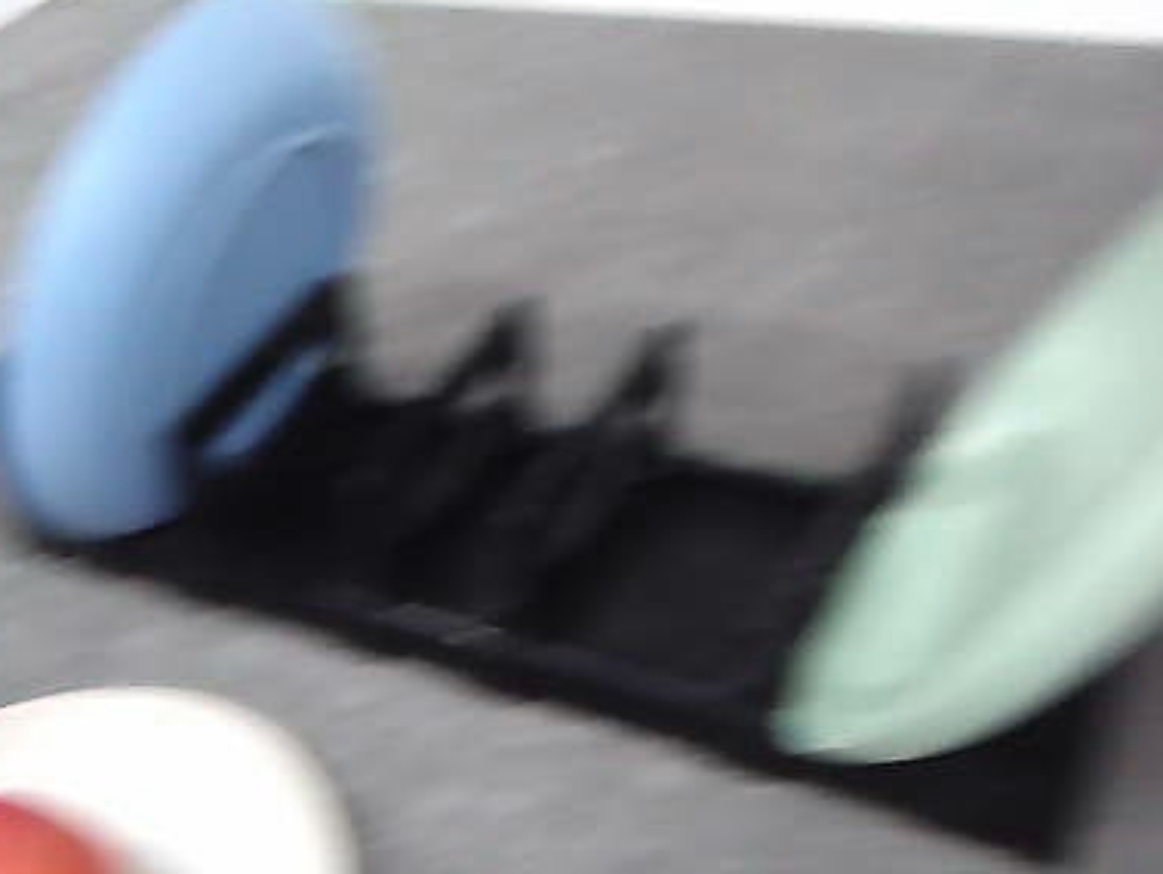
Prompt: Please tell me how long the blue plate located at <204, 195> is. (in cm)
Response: 19.3

